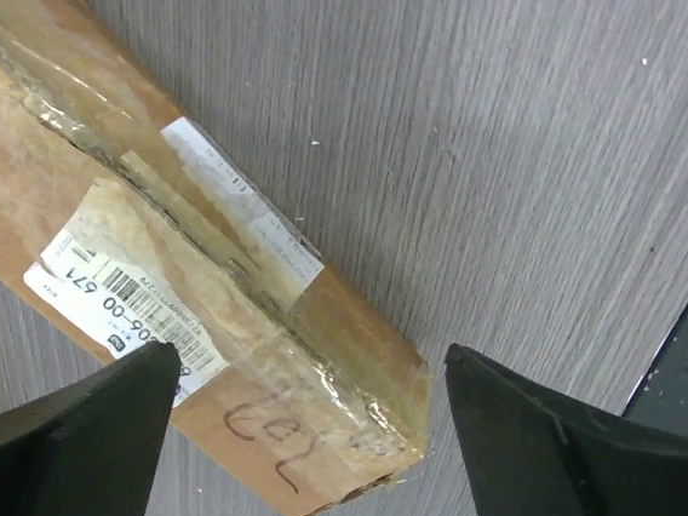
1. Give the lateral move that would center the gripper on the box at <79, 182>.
Should be 2.9 in to the left.
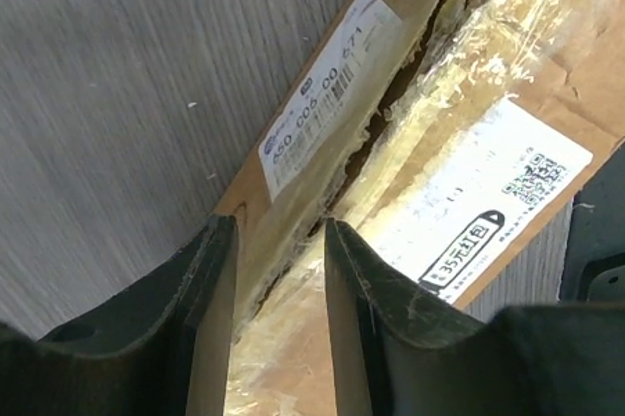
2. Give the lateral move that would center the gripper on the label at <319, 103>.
Should be 0.5 in to the right.
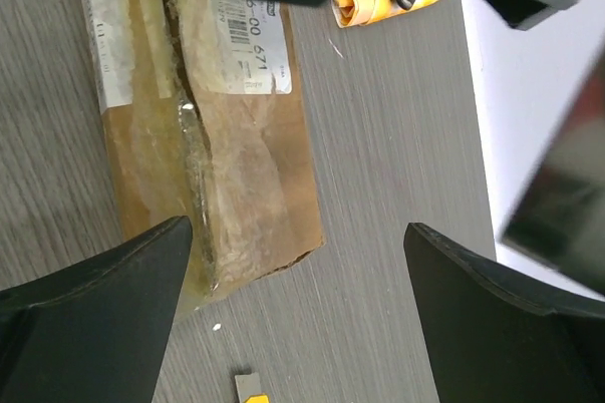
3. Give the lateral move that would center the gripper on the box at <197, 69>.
Should be 1.5 in to the left.
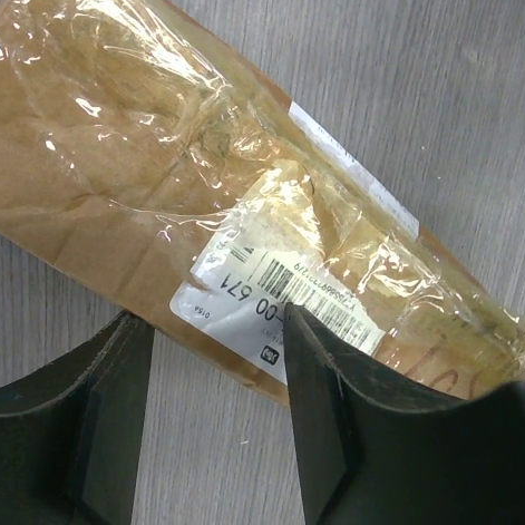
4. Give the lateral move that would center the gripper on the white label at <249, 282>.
Should be 0.4 in to the right.
